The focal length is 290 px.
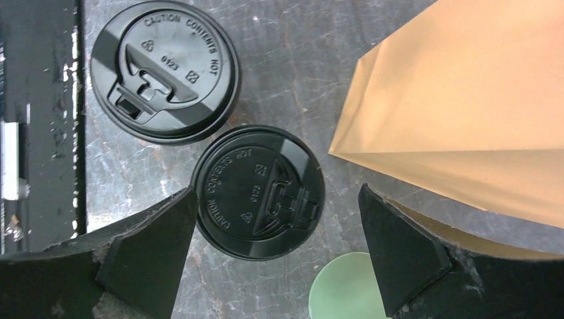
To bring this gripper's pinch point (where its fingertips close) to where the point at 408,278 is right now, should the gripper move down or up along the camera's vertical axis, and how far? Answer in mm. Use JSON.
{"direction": "down", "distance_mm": 22}

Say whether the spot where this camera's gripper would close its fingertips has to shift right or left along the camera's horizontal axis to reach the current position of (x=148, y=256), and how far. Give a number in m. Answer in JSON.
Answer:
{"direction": "left", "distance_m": 0.042}

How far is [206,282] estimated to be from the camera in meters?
0.29

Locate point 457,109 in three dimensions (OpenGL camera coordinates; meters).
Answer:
(0.088, 0.025, -0.141)

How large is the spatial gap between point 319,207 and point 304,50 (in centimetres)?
18.9

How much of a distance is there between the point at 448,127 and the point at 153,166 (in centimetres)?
25.0

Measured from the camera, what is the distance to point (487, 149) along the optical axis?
118mm

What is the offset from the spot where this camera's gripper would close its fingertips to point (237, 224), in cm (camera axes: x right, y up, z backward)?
(-2.5, -2.3, -2.7)

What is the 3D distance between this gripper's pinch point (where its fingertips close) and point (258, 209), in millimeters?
34

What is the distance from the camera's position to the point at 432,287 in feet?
0.26

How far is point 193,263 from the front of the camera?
11.33 inches

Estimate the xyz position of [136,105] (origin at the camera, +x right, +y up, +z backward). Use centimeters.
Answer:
(-8.3, 3.2, -16.5)

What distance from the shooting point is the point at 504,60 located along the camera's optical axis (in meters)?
0.12

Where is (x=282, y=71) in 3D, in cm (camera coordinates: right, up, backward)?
(0.2, 9.3, -30.1)

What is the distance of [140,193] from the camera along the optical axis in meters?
0.28

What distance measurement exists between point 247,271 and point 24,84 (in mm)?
273

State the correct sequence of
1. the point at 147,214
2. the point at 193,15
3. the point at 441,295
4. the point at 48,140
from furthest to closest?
the point at 48,140 → the point at 193,15 → the point at 147,214 → the point at 441,295

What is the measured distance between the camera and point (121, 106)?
0.16 meters

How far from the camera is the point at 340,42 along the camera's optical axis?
0.31 metres

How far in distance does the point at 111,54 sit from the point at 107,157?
5.61 inches

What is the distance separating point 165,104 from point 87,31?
0.572 ft

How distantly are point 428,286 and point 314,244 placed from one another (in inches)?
9.25

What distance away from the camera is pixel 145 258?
0.09 meters

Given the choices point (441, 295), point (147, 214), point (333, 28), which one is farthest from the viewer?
point (333, 28)

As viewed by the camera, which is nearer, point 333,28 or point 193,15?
point 193,15

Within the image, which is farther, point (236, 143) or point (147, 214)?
point (236, 143)

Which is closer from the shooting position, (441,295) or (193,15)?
(441,295)
